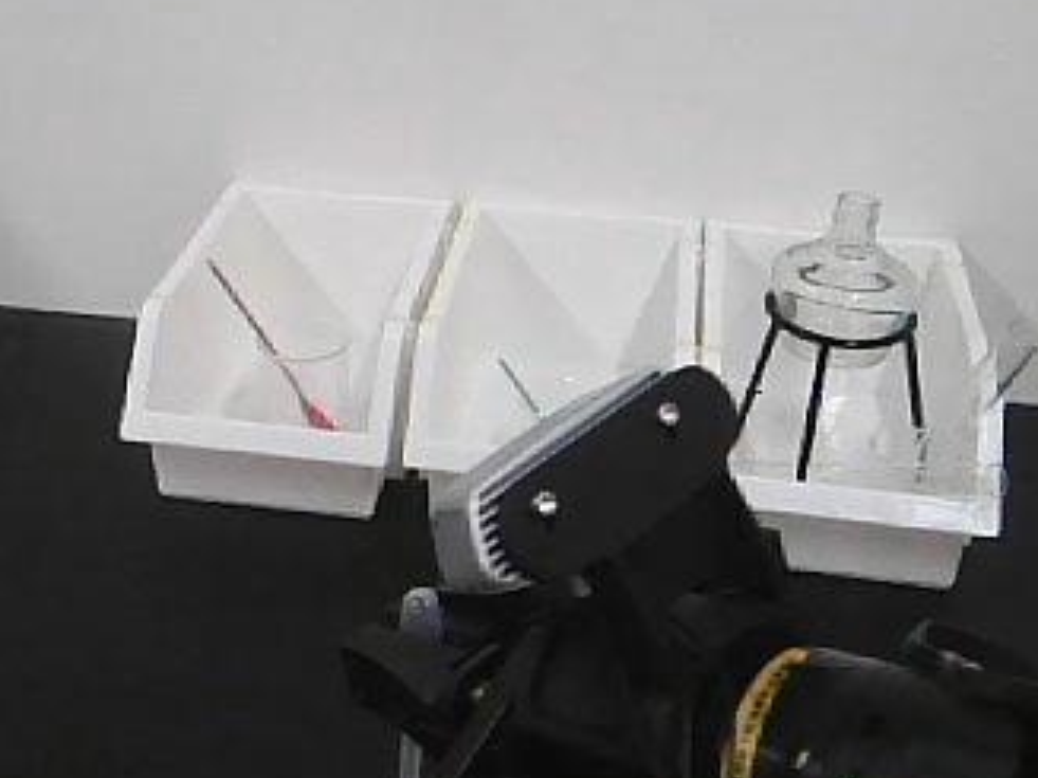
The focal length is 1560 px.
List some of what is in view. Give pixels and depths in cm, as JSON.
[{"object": "black wire tripod stand", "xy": [906, 331], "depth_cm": 95.3}, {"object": "glass flask", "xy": [842, 296], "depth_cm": 84.7}, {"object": "red stirring rod", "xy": [315, 417], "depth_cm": 99.4}]
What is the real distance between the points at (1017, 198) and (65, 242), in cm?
63.7
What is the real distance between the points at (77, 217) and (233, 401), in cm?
18.8
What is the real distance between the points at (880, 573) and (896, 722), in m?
0.549
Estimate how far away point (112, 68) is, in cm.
104.7
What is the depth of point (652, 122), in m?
0.988
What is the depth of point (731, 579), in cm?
38.4
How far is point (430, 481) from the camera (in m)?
0.862
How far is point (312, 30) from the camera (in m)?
1.017
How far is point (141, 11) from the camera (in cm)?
102.7
